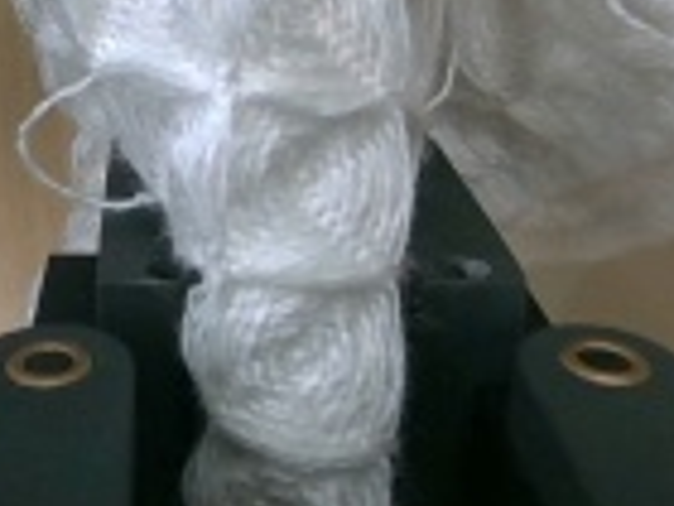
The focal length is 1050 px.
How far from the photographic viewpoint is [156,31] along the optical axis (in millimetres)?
73

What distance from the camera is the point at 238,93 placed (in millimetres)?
72

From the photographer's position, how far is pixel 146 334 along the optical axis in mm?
80

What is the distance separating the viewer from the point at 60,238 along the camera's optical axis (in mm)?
273

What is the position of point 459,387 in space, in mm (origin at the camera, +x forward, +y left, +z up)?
(84, -9, -10)

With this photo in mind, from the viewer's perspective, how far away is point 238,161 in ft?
0.240

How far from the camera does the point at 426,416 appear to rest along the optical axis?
0.084 metres

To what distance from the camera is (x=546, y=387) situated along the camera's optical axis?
0.076m

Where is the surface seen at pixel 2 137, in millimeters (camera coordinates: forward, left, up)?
(286, 95, 33)

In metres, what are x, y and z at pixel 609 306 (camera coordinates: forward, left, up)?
(0.251, -0.060, -0.011)

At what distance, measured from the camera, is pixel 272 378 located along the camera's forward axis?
76mm

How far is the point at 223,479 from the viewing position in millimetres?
80
